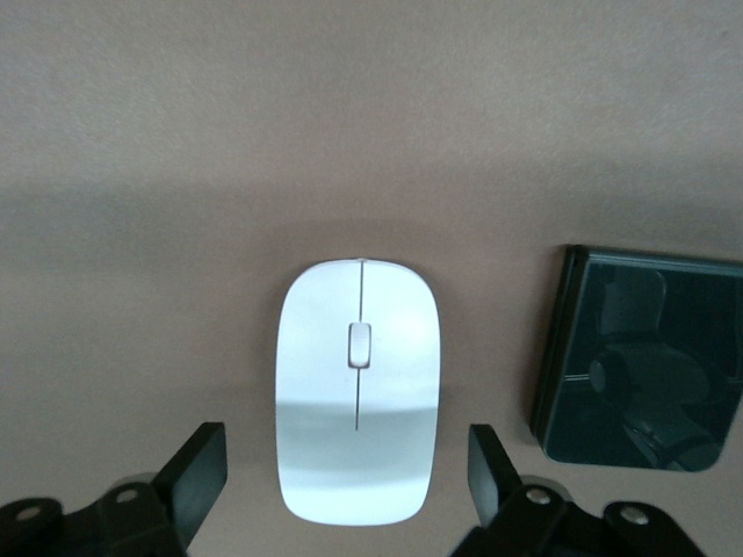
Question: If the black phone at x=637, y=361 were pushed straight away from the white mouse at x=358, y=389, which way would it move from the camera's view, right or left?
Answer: right

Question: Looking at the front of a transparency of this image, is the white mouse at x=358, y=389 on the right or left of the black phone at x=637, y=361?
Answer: left

